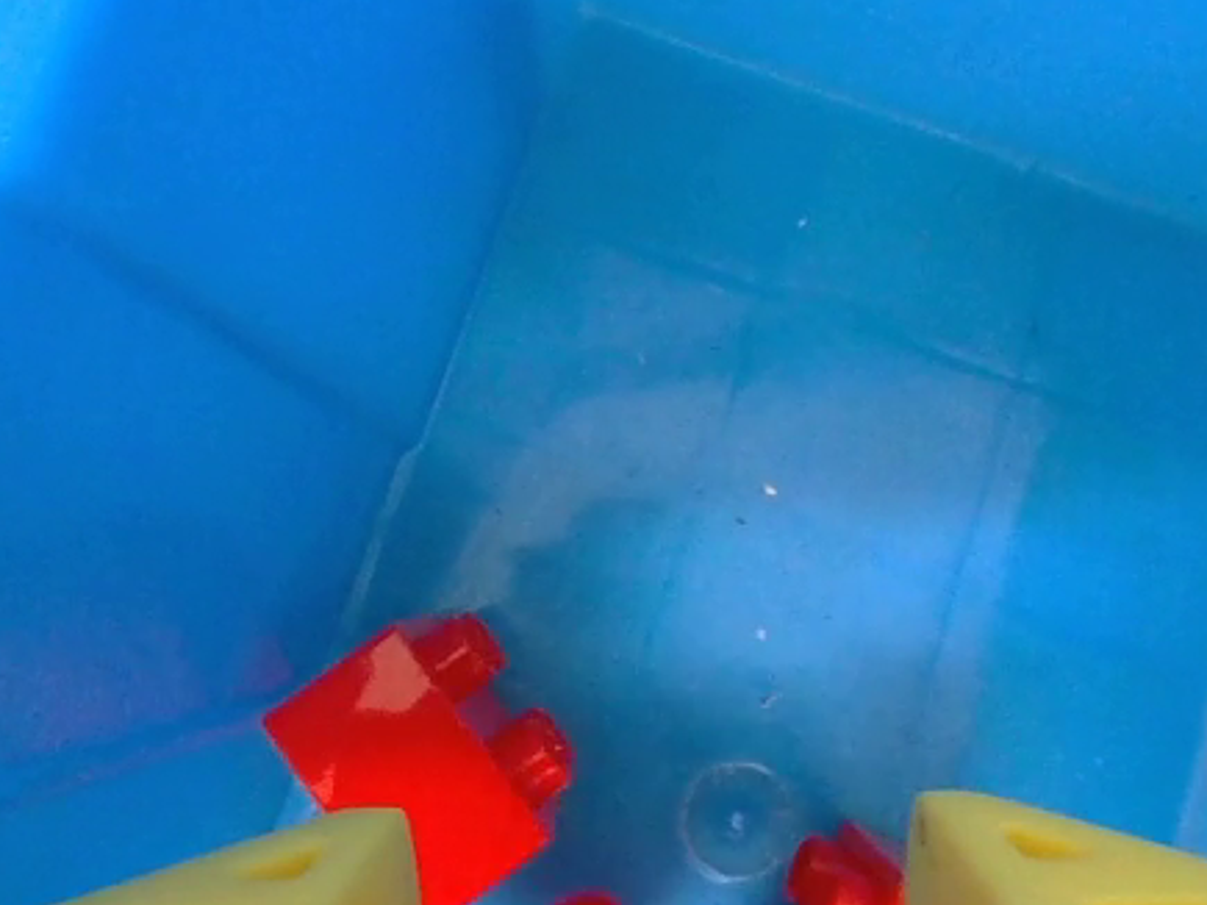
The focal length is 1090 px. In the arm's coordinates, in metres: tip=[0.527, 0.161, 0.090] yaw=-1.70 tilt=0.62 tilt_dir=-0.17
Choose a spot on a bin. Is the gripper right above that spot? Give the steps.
Bin: pixel (886, 259)
Spot straight below the gripper: (644, 763)
Gap right in the image: about 0.040 m
Gap up in the image: about 0.076 m
Image right, in the arm's axes = (cos(yaw), sin(yaw)) = (cos(-1.70), sin(-1.70)) = (-0.129, -0.992)
Image up, in the arm's axes = (-sin(yaw), cos(yaw)) = (0.992, -0.129)
Move = gap right * image right + gap up * image up = 0.040 * (-0.129, -0.992) + 0.076 * (0.992, -0.129) = (0.070, -0.049) m
Goal = tip + move = (0.527, 0.161) + (0.070, -0.049) = (0.597, 0.112) m
Distance to move = sqrt(0.070^2 + (-0.049)^2) = 0.085 m
Lined up (within 0.02 m)? 0.085 >= 0.02, so no
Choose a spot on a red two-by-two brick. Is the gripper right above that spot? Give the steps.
Red two-by-two brick: pixel (381, 734)
Spot straight below the gripper: (644, 763)
Gap right in the image: about -0.031 m
Gap up in the image: about 0.008 m
Image right, in the arm's axes = (cos(yaw), sin(yaw)) = (cos(-1.70), sin(-1.70)) = (-0.129, -0.992)
Image up, in the arm's axes = (-sin(yaw), cos(yaw)) = (0.992, -0.129)
Move = gap right * image right + gap up * image up = -0.031 * (-0.129, -0.992) + 0.008 * (0.992, -0.129) = (0.012, 0.030) m
Goal = tip + move = (0.527, 0.161) + (0.012, 0.030) = (0.539, 0.191) m
Distance to move = sqrt(0.012^2 + 0.030^2) = 0.032 m
Lined up (within 0.02 m)? 0.032 >= 0.02, so no
